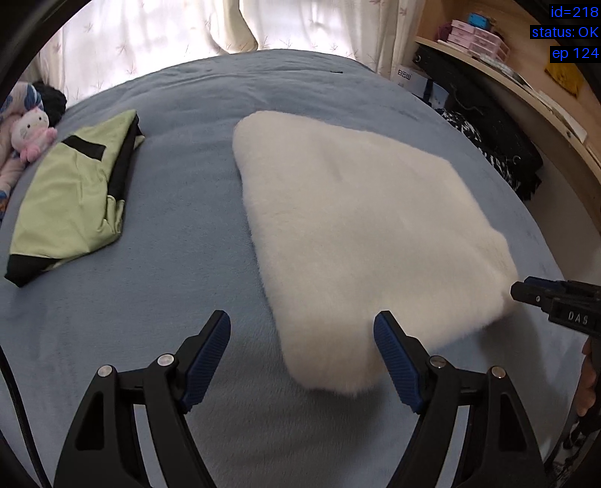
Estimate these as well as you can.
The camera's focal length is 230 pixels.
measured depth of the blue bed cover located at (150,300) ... 0.179 metres
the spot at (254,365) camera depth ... 0.168 metres
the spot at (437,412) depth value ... 0.048 metres
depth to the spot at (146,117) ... 0.360 metres
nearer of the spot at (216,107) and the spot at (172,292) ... the spot at (172,292)
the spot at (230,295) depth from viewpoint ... 0.196 metres
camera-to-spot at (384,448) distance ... 0.132 metres
